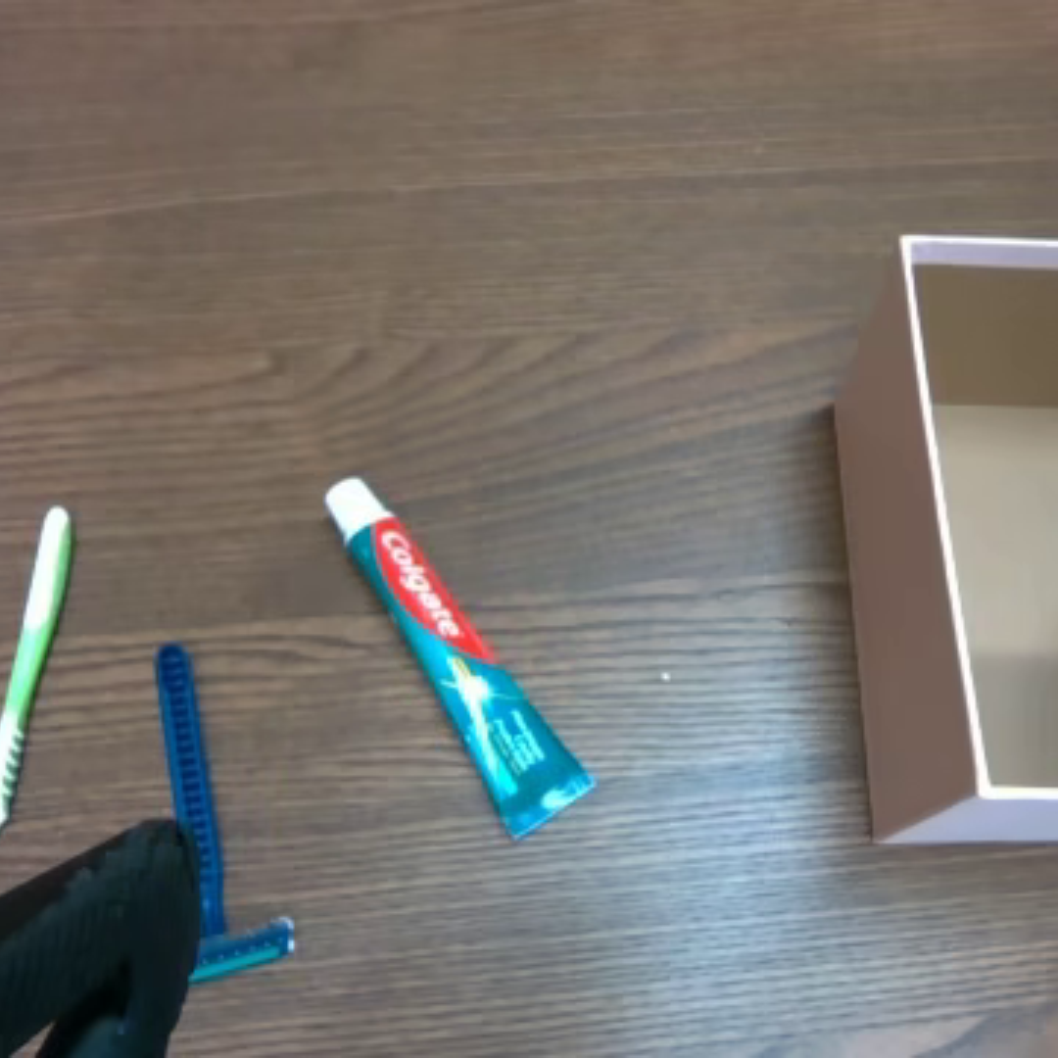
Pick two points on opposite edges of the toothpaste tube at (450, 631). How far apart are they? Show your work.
Real size ≈ 14.0 cm
Opposite edges: (369, 490), (555, 813)
Apparent size = √((555 - 369)² + (813 - 490)²) = 373 px
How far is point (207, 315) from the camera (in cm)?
40.9
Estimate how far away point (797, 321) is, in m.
0.43
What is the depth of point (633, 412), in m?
0.40
